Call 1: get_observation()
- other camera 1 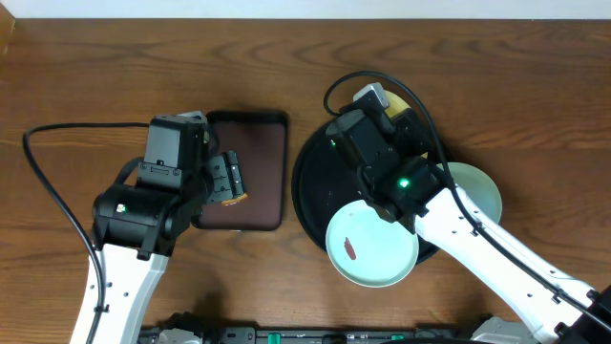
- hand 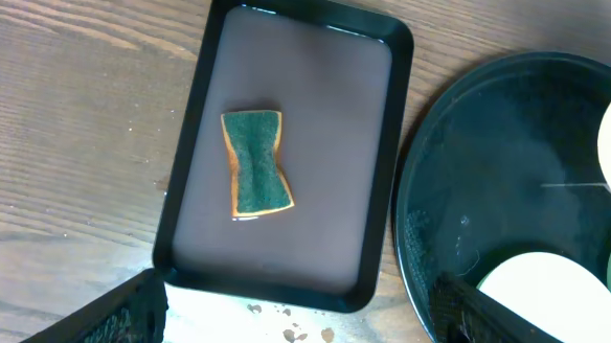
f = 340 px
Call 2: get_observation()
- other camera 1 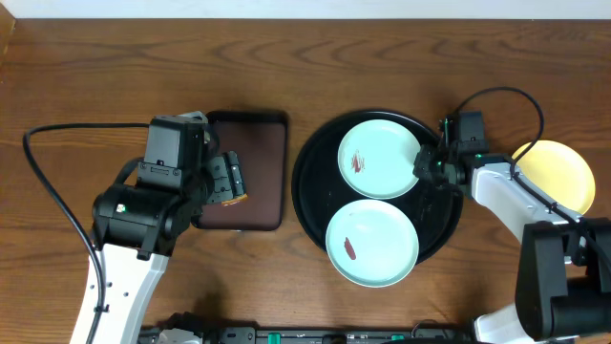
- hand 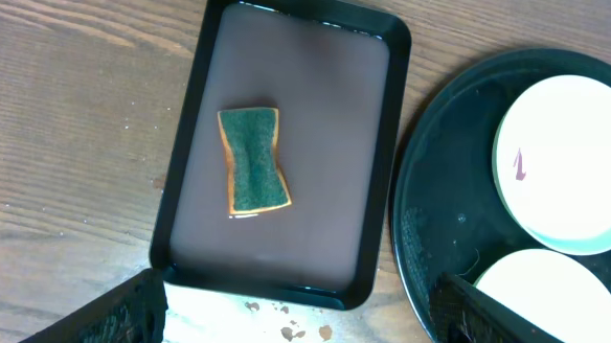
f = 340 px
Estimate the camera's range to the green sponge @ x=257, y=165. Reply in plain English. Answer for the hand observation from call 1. Close to 11.7 inches.
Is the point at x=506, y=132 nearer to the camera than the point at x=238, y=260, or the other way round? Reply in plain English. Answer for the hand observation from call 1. It's the point at x=238, y=260.
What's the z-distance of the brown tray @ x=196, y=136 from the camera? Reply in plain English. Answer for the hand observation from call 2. It's roughly 12.3 inches from the lens.
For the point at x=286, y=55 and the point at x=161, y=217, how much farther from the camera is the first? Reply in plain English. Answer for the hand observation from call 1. 1.8 inches farther.
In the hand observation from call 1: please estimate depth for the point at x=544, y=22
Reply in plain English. Approximately 15.2 inches.
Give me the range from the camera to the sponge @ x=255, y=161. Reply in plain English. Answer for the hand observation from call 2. It's roughly 11.7 inches from the lens.
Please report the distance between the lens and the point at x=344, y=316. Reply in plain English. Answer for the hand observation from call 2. About 12.8 inches from the camera.
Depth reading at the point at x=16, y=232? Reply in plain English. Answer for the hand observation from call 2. 11.3 inches or so.
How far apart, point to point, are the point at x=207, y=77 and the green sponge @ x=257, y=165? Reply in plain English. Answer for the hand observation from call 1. Around 3.9 inches, point to point.
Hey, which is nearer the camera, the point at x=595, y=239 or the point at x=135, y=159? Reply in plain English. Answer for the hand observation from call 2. The point at x=135, y=159 sits closer.
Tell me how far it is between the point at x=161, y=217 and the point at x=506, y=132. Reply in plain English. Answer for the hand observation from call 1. Close to 13.9 inches.
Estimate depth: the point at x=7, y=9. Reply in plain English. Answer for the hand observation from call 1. It's roughly 11.8 inches from the lens.
